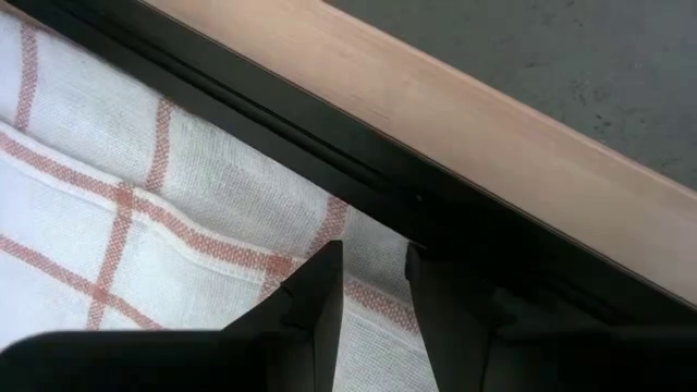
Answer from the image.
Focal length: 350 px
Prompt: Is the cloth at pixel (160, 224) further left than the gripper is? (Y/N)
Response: Y

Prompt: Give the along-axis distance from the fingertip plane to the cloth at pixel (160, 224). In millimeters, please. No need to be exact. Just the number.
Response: 14

